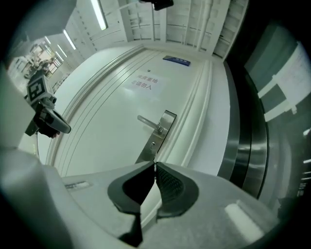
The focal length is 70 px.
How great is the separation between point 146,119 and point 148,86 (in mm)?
297

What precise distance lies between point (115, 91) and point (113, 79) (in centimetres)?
18.0

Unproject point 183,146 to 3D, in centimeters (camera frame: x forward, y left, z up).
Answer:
(29.5, -11.6, -9.6)

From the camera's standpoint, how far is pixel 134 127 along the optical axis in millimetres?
387

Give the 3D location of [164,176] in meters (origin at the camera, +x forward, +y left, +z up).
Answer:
(0.082, -0.010, -0.067)

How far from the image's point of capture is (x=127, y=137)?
0.369m

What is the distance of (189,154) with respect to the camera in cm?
27.6

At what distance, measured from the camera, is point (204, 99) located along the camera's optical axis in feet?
1.224

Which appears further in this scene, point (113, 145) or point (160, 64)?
point (160, 64)

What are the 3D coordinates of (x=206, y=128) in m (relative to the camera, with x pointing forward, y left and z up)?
(0.320, -0.249, -0.023)

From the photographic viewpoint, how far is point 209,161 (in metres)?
0.274

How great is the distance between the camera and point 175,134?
0.331 metres

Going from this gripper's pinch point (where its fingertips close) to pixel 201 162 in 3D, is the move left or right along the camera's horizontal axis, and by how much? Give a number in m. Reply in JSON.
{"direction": "right", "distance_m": 0.206}

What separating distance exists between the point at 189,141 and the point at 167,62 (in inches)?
31.23

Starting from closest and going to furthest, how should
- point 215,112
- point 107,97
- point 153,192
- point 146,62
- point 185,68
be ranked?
point 153,192, point 215,112, point 107,97, point 185,68, point 146,62

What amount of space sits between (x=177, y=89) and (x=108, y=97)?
50.7 cm

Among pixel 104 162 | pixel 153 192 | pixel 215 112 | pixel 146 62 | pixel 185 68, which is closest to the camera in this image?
pixel 153 192

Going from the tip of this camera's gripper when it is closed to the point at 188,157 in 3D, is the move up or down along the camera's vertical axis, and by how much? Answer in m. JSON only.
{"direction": "down", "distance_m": 0.083}

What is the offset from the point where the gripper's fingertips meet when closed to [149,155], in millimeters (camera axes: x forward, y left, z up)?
(219, 22, -90)

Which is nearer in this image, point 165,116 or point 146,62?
point 165,116

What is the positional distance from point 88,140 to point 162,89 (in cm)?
59.9

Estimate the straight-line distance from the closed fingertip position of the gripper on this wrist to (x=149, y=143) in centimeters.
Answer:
24.4

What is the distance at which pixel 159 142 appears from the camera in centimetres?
34.3

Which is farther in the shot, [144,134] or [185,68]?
[185,68]

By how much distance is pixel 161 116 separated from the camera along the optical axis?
402 mm

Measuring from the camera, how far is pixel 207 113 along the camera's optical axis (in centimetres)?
34.5

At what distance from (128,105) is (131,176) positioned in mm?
442
